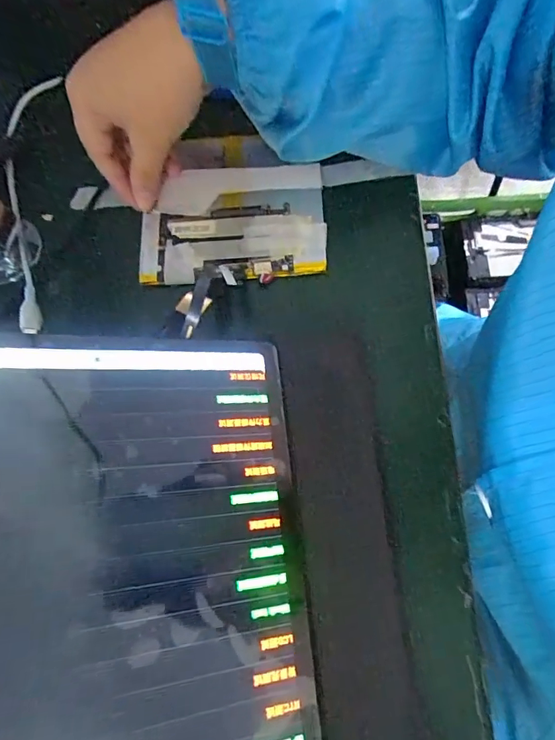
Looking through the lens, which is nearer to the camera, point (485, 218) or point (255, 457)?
point (255, 457)

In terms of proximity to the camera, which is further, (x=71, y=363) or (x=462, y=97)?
(x=462, y=97)

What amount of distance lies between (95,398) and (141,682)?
5.09 inches

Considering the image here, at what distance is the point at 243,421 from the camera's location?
25.1cm

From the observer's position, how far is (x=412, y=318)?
29.1 centimetres

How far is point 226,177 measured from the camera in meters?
0.351

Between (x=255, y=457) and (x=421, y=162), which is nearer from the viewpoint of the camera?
(x=255, y=457)

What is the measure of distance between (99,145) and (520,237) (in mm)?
866

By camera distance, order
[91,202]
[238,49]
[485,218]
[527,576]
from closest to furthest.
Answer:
[527,576] → [238,49] → [91,202] → [485,218]

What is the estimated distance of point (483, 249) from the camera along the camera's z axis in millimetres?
911

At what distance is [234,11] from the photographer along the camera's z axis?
10.36 inches

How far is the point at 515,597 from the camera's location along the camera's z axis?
0.776 ft

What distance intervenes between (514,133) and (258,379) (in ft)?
0.706

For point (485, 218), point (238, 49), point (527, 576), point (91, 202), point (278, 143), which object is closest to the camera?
point (527, 576)

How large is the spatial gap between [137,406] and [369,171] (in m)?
0.241

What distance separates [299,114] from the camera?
0.957ft

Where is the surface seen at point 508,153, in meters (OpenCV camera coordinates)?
(0.148, -0.137, 0.281)

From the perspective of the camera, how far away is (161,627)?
202mm

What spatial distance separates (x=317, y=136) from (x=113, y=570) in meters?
0.279

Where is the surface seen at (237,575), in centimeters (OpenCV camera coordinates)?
(-1.9, 10.0, 21.8)

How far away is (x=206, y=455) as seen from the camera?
0.786 feet

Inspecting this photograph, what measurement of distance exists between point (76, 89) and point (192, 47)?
79 millimetres

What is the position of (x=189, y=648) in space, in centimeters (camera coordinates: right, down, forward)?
(-3.8, 12.4, 20.1)
